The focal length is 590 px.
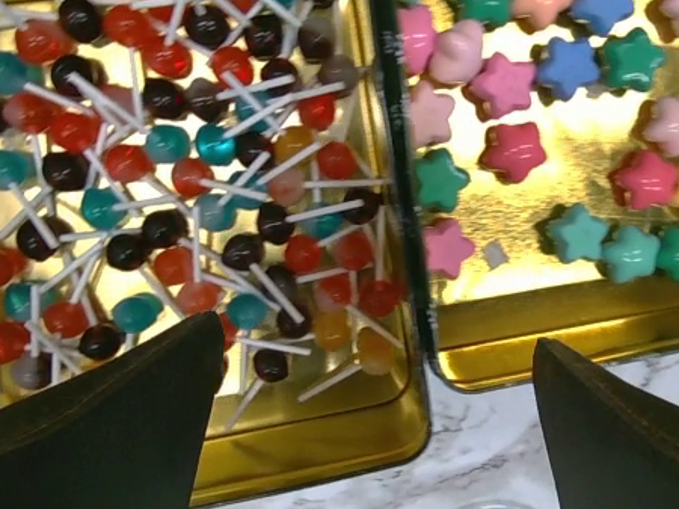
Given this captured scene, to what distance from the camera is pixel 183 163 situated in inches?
8.52

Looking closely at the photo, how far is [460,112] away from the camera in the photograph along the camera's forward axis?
0.738ft

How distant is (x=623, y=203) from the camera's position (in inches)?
9.21

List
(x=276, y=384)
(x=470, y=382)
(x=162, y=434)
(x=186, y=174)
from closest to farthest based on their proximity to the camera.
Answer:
(x=162, y=434) < (x=470, y=382) < (x=186, y=174) < (x=276, y=384)

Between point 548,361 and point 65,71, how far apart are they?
17.9cm

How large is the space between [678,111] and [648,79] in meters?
0.020

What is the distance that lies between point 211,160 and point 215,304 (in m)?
0.053

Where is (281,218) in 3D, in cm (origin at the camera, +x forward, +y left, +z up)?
(22.0, 2.1, 1.3)

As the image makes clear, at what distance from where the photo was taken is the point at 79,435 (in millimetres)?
90

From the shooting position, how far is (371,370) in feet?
0.755

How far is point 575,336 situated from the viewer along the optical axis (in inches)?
9.27

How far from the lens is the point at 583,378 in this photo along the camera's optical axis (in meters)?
0.107

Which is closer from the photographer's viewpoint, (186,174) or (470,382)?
(470,382)

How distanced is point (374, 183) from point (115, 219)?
9.4cm

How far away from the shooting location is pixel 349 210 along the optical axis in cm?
21.9

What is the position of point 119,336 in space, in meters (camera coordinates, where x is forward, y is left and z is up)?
(0.227, 0.081, -0.031)

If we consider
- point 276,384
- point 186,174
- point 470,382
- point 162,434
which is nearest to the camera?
point 162,434

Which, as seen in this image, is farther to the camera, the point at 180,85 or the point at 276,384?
the point at 276,384

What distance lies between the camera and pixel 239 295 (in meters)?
0.226

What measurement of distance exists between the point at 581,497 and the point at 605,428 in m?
0.020

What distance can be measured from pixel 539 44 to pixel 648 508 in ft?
0.614

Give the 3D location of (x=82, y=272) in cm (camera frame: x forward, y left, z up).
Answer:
(22.7, 9.4, -0.7)

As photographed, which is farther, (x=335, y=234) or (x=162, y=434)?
(x=335, y=234)
